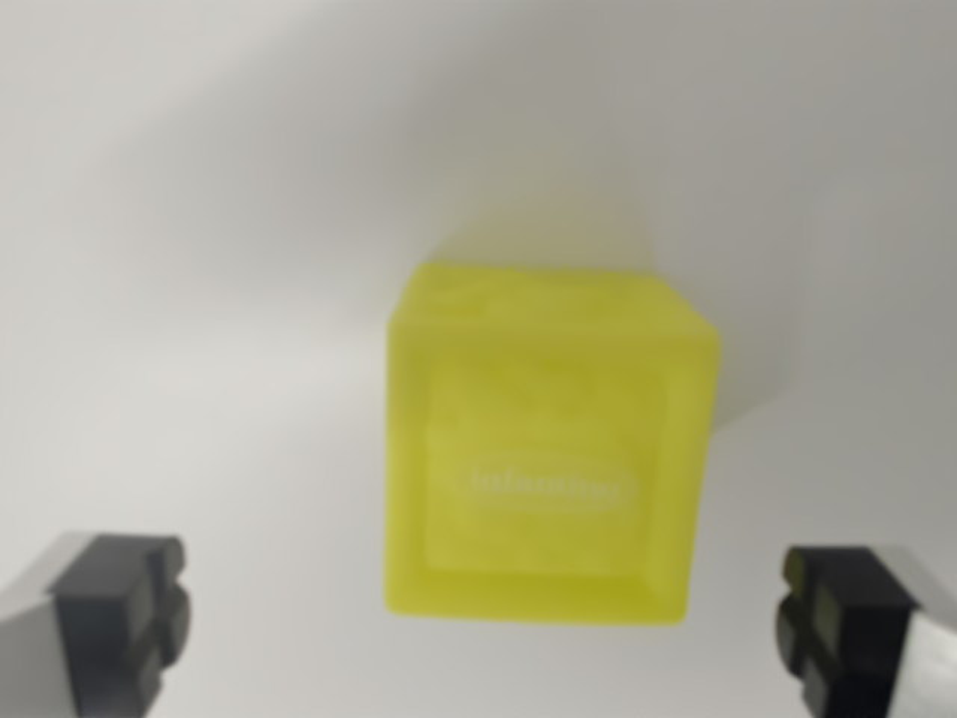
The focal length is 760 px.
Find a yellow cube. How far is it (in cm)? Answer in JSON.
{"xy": [554, 389], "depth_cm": 11.9}
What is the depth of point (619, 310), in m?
0.13
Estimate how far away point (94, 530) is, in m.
0.19
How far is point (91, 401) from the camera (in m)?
0.18
